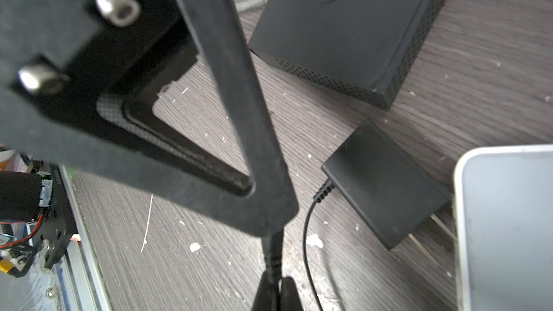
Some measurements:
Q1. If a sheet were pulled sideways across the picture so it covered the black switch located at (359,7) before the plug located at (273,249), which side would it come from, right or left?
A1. right

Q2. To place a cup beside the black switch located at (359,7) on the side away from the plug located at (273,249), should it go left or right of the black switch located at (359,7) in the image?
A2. right

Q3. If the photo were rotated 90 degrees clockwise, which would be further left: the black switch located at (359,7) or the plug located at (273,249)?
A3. the plug

